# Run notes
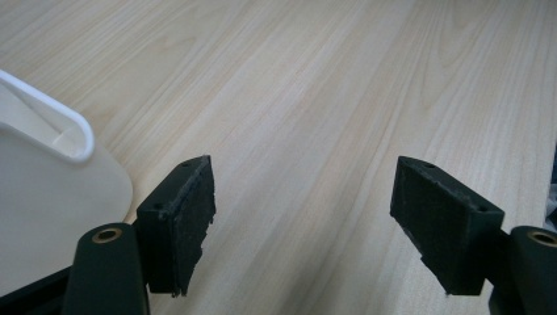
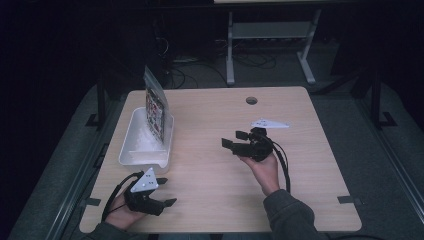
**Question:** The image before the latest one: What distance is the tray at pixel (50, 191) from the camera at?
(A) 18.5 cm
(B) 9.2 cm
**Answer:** (B)

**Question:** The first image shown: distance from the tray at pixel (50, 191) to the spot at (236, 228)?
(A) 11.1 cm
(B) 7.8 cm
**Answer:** (B)

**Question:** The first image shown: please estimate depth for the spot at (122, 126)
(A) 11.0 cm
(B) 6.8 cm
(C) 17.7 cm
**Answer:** (C)

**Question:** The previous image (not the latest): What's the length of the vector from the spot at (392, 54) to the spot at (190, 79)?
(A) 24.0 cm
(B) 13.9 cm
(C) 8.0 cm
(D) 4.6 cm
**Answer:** (B)

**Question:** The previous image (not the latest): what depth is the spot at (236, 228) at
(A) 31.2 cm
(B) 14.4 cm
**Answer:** (B)

